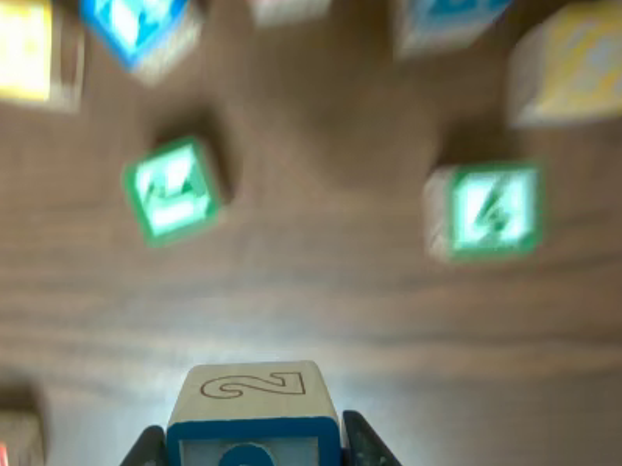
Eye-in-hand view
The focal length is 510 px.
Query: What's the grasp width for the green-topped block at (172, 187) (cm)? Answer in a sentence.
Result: It measures about 3.3 centimeters.
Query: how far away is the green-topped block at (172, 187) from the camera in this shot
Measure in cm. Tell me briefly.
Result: Estimated at 19.1 centimeters.
